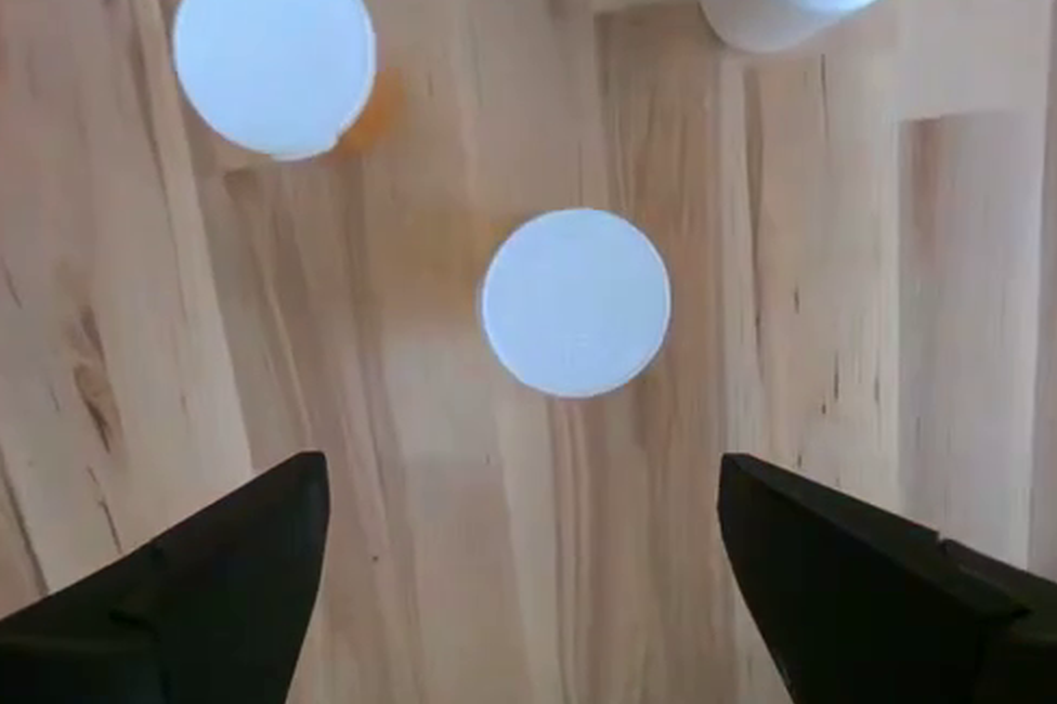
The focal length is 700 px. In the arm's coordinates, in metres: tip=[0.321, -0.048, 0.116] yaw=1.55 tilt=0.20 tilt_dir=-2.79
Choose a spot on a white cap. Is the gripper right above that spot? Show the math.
White cap: at (577, 284)
Spot straight below the gripper: (526, 394)
Gap right in the image ≈ 0.010 m
Gap up in the image ≈ 0.026 m
Image right, in the arm's axes = (cos(yaw), sin(yaw)) = (cos(1.55), sin(1.55)) = (0.021, 1.000)
Image up, in the arm's axes = (-sin(yaw), cos(yaw)) = (-1.000, 0.021)
Move = gap right × image right + gap up × image up = 0.010 × (0.021, 1.000) + 0.026 × (-1.000, 0.021) = (-0.026, 0.011) m
Goal = tip + move = (0.321, -0.048) + (-0.026, 0.011) = (0.295, -0.037) m
Distance to move = √((-0.026)² + 0.011²) = 0.028 m
Lined up (within 0.02 m)? 0.028 ≥ 0.02, so no
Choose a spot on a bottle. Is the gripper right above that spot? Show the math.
Bottle: at (770, 7)
Spot straight below the gripper: (526, 394)
Gap right in the image ≈ 0.059 m
Gap up in the image ≈ 0.093 m
Image right, in the arm's axes = (cos(yaw), sin(yaw)) = (cos(1.55), sin(1.55)) = (0.021, 1.000)
Image up, in the arm's axes = (-sin(yaw), cos(yaw)) = (-1.000, 0.021)
Move = gap right × image right + gap up × image up = 0.059 × (0.021, 1.000) + 0.093 × (-1.000, 0.021) = (-0.092, 0.061) m
Goal = tip + move = (0.321, -0.048) + (-0.092, 0.061) = (0.229, 0.013) m
Distance to move = √((-0.092)² + 0.061²) = 0.110 m
Lined up (within 0.02 m)? 0.110 ≥ 0.02, so no
